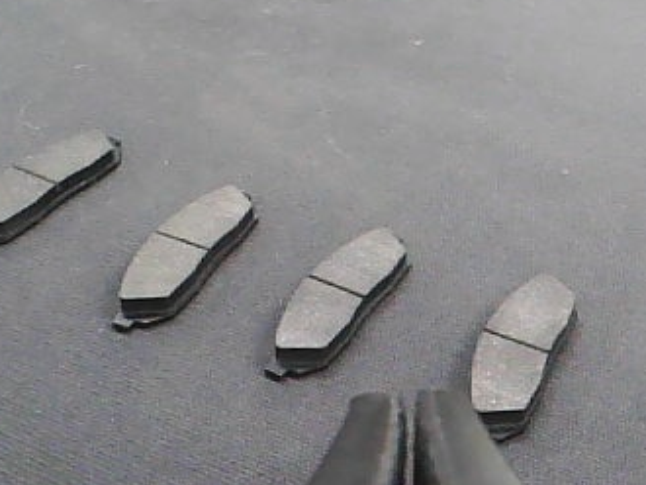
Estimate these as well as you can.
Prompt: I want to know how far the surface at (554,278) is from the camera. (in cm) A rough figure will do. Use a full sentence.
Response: The depth of the surface at (554,278) is 48 cm.

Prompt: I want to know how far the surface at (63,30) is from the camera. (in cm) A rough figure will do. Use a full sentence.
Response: The depth of the surface at (63,30) is 71 cm.

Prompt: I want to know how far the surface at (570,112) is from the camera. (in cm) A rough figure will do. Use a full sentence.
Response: The depth of the surface at (570,112) is 63 cm.

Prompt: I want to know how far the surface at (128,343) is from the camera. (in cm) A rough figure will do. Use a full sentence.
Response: The depth of the surface at (128,343) is 47 cm.

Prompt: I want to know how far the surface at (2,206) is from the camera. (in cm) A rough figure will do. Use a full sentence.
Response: The depth of the surface at (2,206) is 53 cm.

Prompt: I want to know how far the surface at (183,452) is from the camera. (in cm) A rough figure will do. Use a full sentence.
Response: The depth of the surface at (183,452) is 42 cm.

